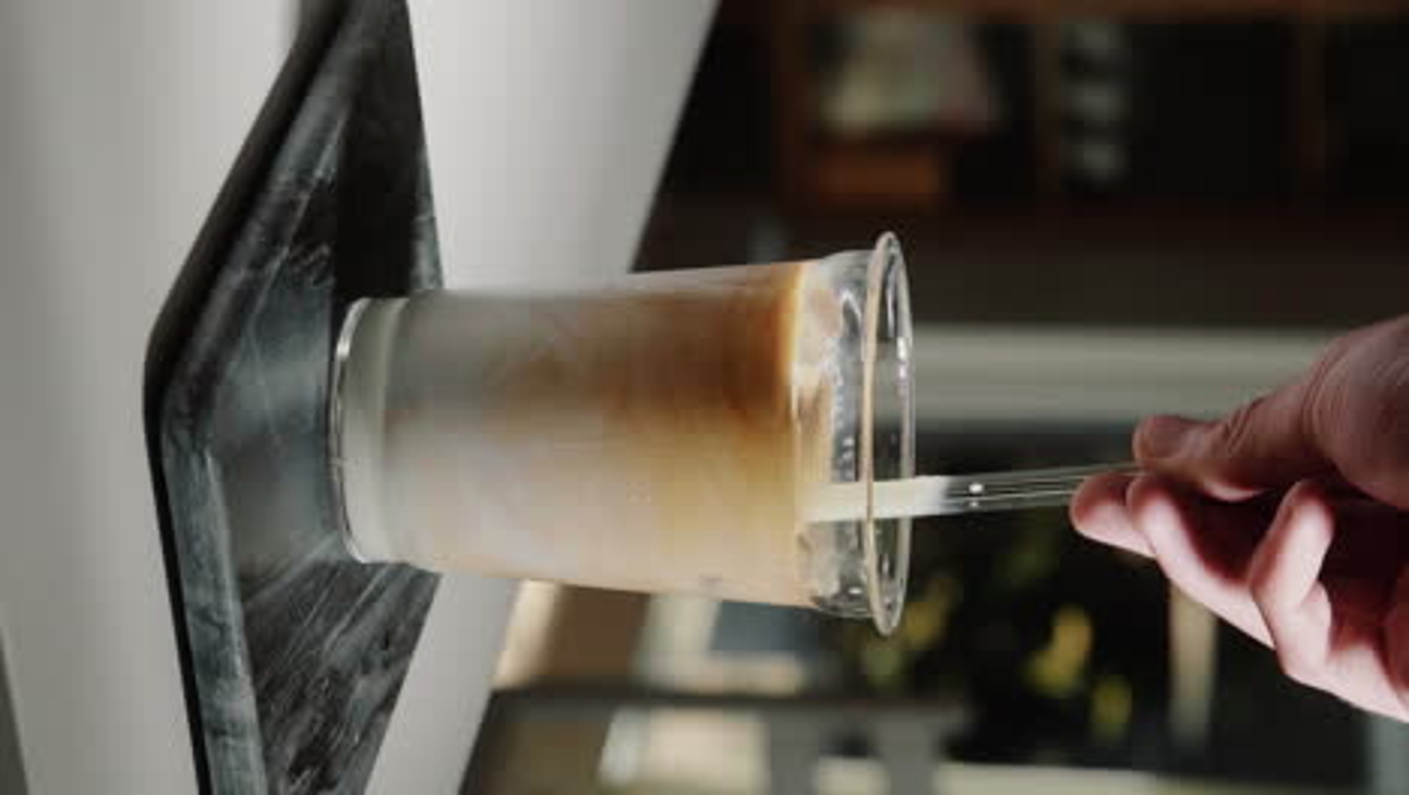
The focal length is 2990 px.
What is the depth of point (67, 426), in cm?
54.2
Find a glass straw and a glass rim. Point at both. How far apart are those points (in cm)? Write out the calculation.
Glass straw: pixel (958, 492), depth ≈ 65.0 cm
Glass rim: pixel (871, 534), depth ≈ 61.7 cm
Gap across the image ≈ 2.2 cm
Depth gap = 65.0 - 61.7 = 3.3 cm
Total distance = √(gap across the image² + depth gap²) = √(2.2² + 3.3²) = 4.0 cm
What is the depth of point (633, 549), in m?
0.638
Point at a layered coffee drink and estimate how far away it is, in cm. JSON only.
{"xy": [618, 429], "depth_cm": 62.8}
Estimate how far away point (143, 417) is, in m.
0.575
